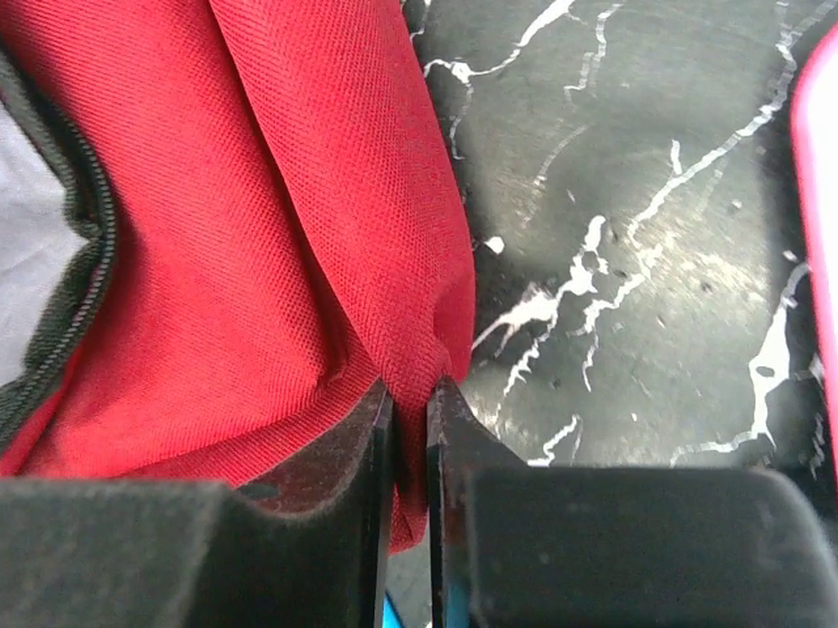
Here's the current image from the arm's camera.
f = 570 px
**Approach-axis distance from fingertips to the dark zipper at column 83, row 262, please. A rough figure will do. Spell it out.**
four centimetres

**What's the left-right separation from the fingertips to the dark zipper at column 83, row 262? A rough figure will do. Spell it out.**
ten centimetres to the left

